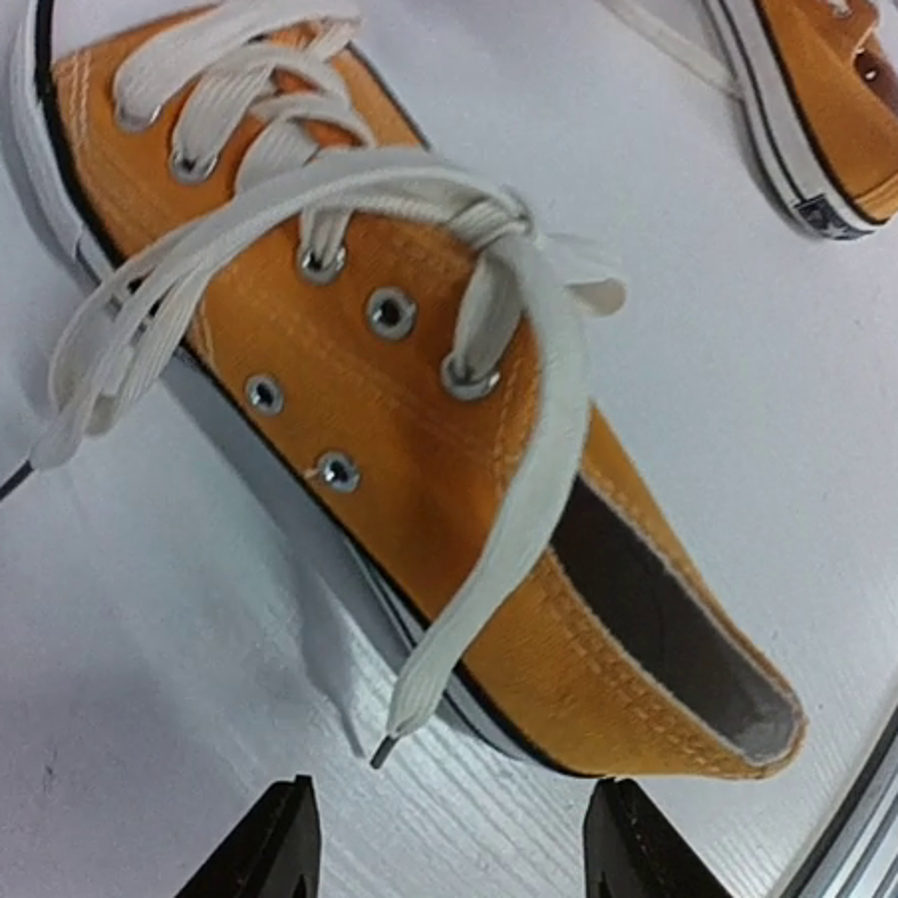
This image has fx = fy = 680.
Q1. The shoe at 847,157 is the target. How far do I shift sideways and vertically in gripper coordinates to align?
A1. Right by 15.3 cm; up by 10.2 cm

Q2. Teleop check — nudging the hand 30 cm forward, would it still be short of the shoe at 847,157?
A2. No

